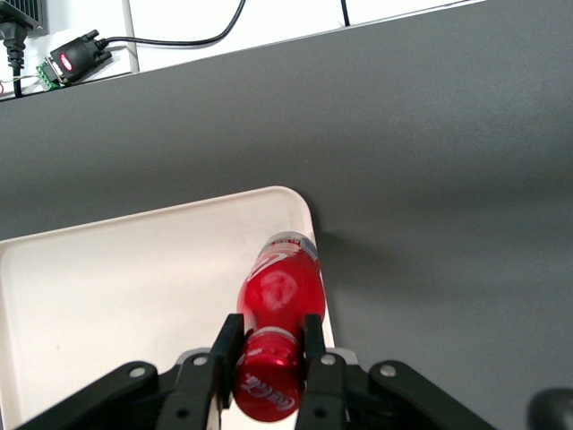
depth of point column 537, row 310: 322 millimetres.
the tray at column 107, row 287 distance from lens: 373 millimetres.
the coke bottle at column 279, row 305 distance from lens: 162 millimetres.
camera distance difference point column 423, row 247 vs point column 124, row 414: 239 millimetres.
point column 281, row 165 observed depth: 352 millimetres.
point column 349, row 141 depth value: 344 millimetres.
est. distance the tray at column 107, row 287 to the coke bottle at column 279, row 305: 290 millimetres.
